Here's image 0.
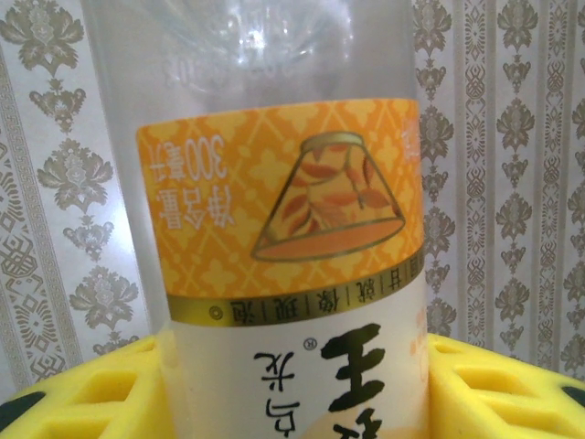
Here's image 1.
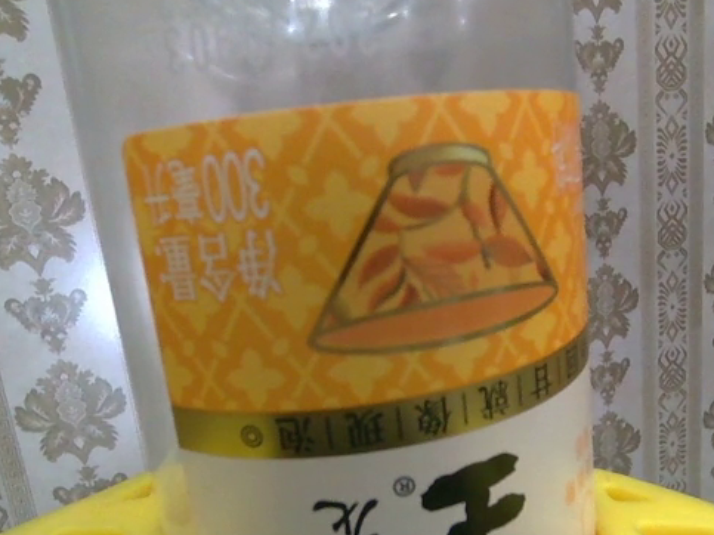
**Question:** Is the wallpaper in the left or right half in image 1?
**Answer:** right

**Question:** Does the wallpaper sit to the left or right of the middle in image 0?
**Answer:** right

